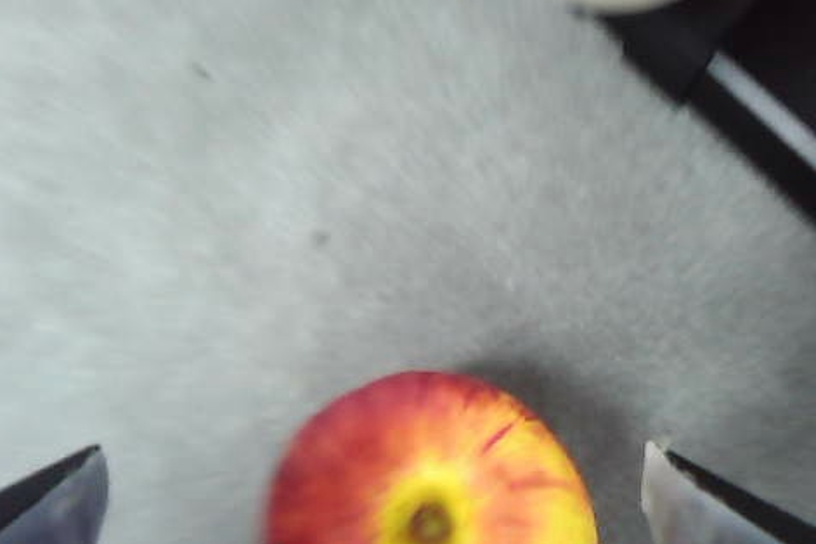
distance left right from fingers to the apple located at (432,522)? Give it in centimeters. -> right: 0.9 cm
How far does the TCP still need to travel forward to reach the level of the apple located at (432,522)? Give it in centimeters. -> 1.0 cm
